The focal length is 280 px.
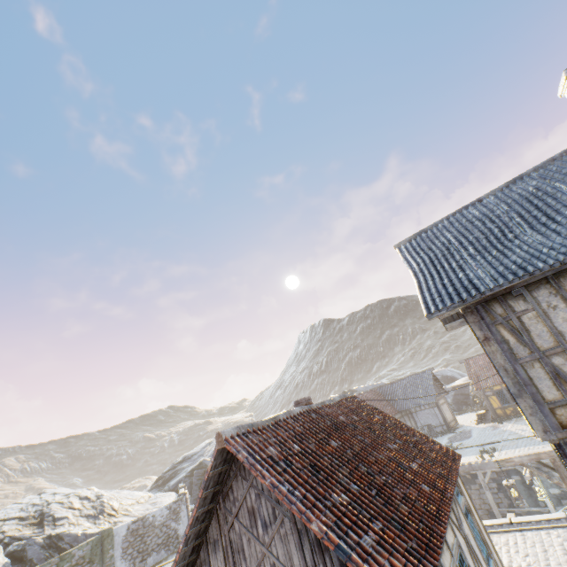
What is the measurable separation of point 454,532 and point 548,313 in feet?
17.3

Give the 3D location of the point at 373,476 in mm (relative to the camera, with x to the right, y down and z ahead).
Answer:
(2155, 4617, 6793)

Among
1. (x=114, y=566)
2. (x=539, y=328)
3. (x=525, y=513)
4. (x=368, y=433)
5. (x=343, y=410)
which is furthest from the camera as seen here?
(x=114, y=566)

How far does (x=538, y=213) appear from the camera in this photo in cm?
704

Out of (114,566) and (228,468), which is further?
(114,566)

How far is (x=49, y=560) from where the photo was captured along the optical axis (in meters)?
17.4

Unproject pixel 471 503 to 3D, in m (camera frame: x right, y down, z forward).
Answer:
(5.68, 6.64, 8.55)

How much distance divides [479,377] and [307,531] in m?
29.6

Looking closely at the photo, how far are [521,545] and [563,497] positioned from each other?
9.21 metres

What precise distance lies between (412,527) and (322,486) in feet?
6.05

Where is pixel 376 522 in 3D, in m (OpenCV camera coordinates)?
(1.75, 4.46, 5.30)

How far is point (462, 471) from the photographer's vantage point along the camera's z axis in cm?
1816

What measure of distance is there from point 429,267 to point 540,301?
2.62 metres

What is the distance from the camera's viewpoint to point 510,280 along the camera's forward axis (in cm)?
602

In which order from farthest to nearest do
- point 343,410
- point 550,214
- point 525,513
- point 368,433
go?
point 525,513 → point 343,410 → point 368,433 → point 550,214

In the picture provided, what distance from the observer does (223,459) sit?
655cm

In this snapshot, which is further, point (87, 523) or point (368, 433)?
point (87, 523)

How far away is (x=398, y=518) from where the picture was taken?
559 cm

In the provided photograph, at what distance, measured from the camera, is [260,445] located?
252 inches

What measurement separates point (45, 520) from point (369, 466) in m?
29.0

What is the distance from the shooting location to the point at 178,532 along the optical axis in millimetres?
21344

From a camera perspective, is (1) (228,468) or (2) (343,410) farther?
(2) (343,410)

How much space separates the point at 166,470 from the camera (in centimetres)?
3981
